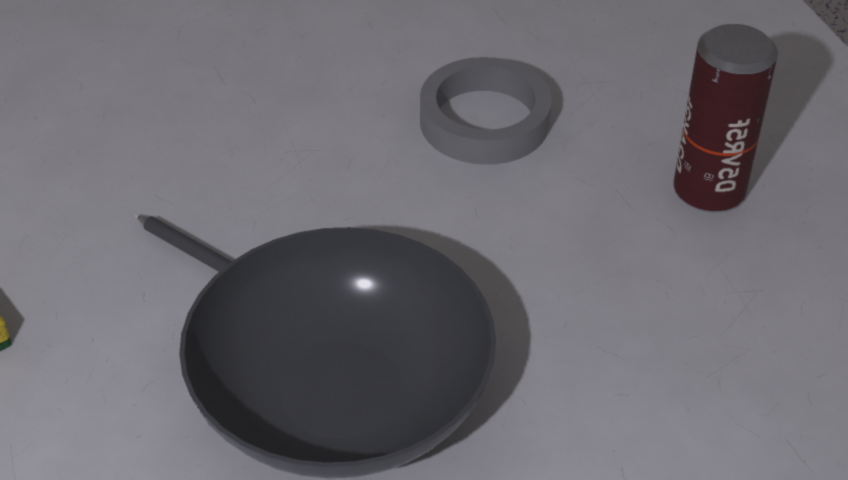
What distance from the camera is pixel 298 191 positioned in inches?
39.79

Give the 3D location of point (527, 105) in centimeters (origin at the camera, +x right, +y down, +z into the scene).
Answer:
(8.1, -10.5, 107.8)

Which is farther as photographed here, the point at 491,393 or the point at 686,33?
the point at 686,33

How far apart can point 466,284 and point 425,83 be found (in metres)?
0.24

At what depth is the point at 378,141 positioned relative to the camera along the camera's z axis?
1.05 meters

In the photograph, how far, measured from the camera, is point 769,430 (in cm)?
85.6

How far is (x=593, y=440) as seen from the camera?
85.1 cm

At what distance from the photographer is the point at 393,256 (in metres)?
0.91

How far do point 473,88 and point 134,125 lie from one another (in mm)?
267

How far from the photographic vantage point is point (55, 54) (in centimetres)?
112.7

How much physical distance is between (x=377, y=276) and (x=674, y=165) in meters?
0.26

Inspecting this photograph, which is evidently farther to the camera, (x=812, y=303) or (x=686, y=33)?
(x=686, y=33)

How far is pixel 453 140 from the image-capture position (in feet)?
3.36

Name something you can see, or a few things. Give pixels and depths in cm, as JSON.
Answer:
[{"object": "bowl", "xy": [338, 351], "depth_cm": 89.6}]

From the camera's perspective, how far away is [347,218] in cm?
99.0

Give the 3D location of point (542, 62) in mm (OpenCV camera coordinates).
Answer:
(97, -145, 1121)

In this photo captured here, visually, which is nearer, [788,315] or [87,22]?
[788,315]

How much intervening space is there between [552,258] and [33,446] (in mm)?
368
